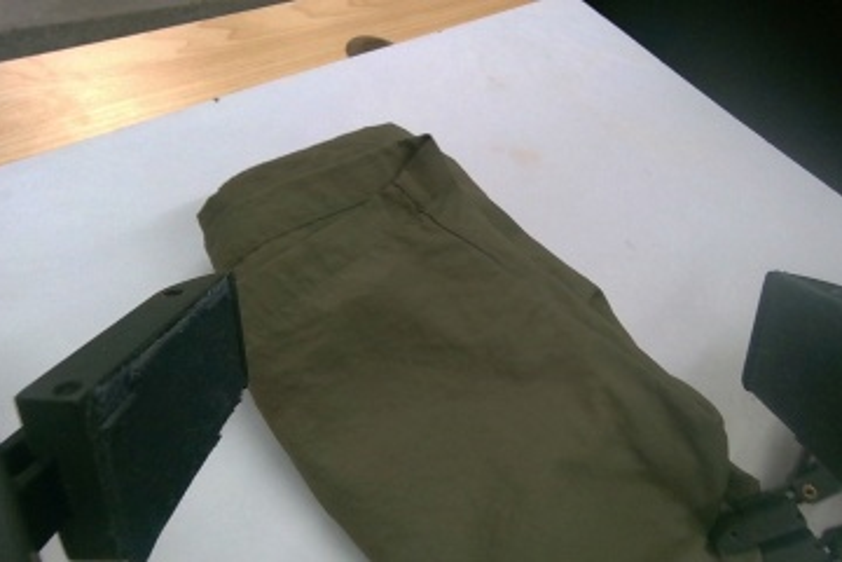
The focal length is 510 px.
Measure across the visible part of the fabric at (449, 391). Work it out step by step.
Physical size ≈ 15.8 cm
Opposite edges: (328, 511), (572, 272)
Size in pixels = √((572 - 328)² + (511 - 272)²) = 342 px
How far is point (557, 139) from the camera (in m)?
0.382
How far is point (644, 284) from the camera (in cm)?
32.5
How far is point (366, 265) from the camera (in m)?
0.219
